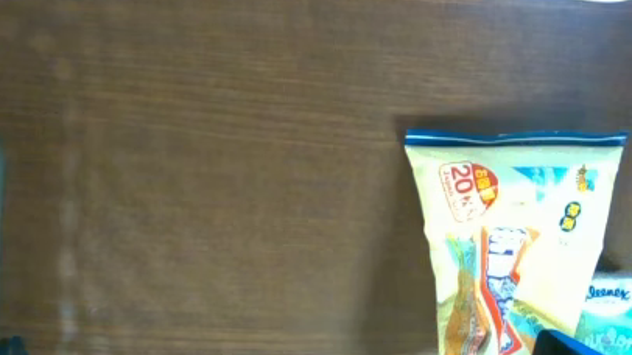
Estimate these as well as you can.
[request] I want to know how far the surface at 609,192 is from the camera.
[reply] 33.7 centimetres
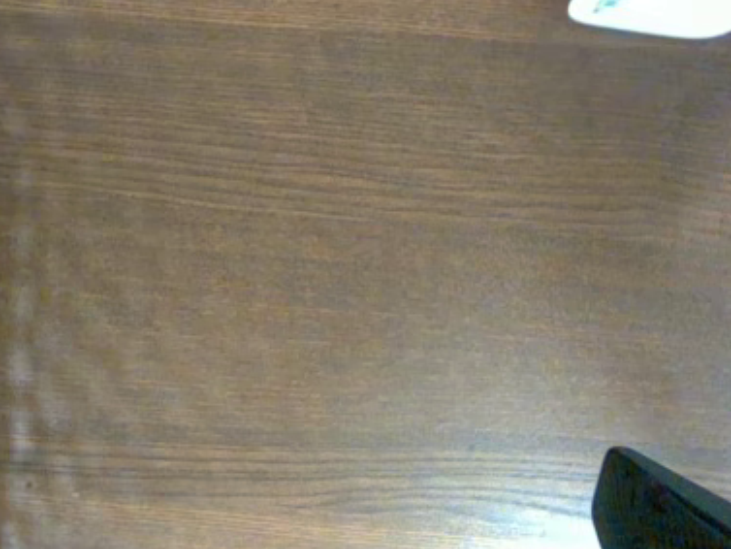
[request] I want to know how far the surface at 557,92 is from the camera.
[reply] 36.9 centimetres
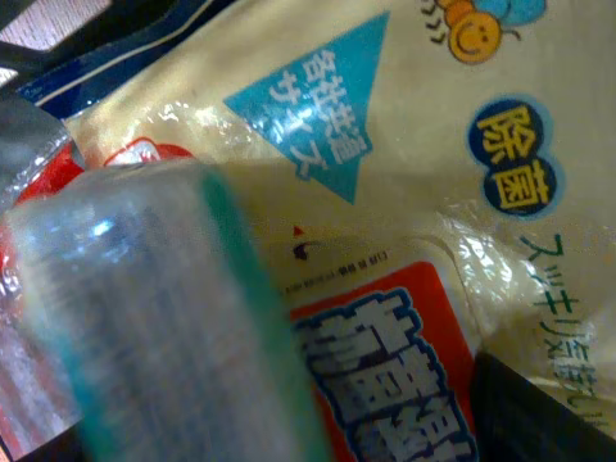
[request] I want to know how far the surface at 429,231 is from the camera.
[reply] 8.9 centimetres
